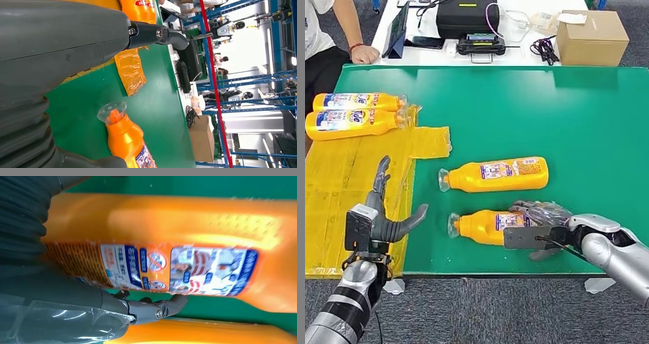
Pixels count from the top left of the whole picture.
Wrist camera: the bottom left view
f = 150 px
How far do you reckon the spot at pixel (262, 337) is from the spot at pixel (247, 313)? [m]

Just about 0.03 meters.

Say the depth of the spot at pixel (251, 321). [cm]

I'd say 20 centimeters.

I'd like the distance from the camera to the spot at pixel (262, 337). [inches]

That's 7 inches.

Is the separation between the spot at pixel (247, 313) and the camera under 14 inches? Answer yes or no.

Yes.

